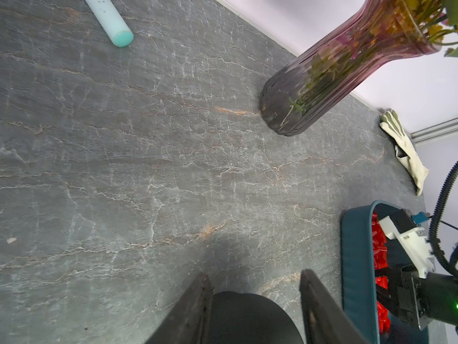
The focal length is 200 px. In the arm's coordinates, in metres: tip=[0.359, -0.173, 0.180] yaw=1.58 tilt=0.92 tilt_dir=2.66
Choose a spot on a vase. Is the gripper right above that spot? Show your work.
Vase: pixel (380, 37)
Spot straight below the gripper: (177, 257)
Error right in the image ≈ 0.129 m
Error up in the image ≈ 0.197 m
Image right, in the arm's axes = (cos(yaw), sin(yaw)) = (cos(1.58), sin(1.58)) = (-0.009, 1.000)
Image up, in the arm's axes = (-sin(yaw), cos(yaw)) = (-1.000, -0.009)
Move = error right × image right + error up × image up = 0.129 × (-0.009, 1.000) + 0.197 × (-1.000, -0.009) = (-0.198, 0.127) m
New position = tip + move = (0.359, -0.173) + (-0.198, 0.127) = (0.161, -0.046) m
Length of the move = √((-0.198)² + 0.127²) = 0.235 m
Lined up (within 0.02 m)? 0.235 ≥ 0.02, so no
